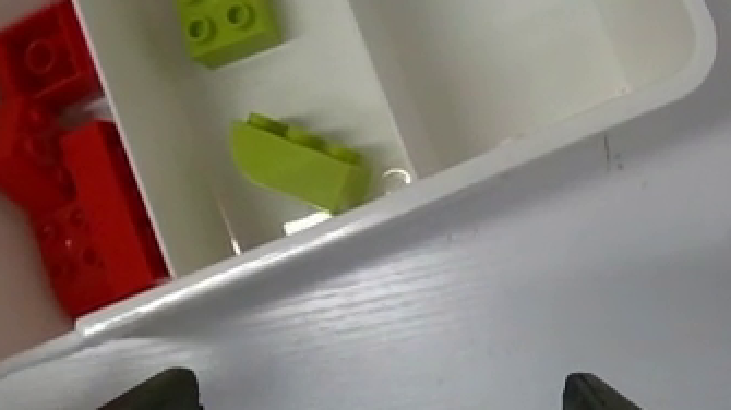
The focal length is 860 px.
If the tray at column 673, row 27 were pushed a little toward the right edge of the frame, would it get farther from the centre? -> yes
Does the right side of the frame lie nearer to the tray at column 673, row 27 than the left side does? -> yes
